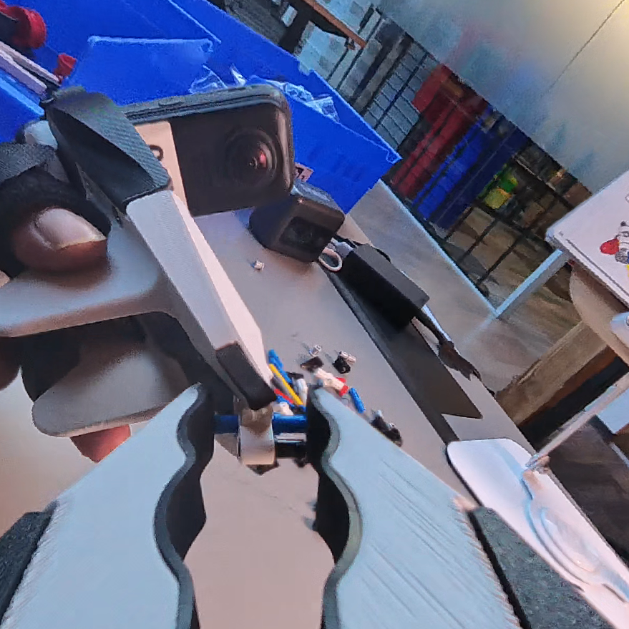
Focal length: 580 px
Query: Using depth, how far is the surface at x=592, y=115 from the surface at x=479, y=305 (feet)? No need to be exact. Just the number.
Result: 5
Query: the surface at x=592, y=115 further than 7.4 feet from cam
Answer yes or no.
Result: Yes
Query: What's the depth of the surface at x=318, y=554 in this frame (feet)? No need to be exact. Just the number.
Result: 1
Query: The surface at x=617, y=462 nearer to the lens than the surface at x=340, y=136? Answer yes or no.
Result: No
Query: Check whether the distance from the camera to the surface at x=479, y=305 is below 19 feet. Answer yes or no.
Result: Yes
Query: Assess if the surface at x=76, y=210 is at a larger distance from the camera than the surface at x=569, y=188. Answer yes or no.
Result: No
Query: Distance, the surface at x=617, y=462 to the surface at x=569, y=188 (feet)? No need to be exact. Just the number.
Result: 7
